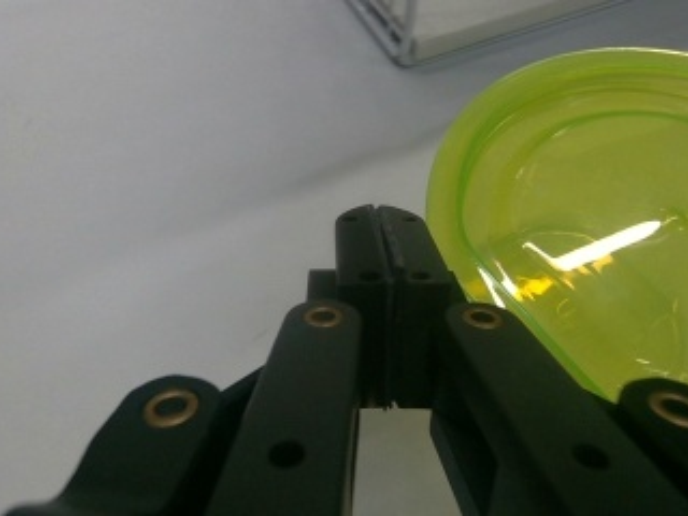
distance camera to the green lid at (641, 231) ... 6.4 in
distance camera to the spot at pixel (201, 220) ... 6.7 in
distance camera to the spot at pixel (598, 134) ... 7.0 in
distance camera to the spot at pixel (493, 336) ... 2.9 in
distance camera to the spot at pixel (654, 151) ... 6.9 in
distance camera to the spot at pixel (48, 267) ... 6.3 in
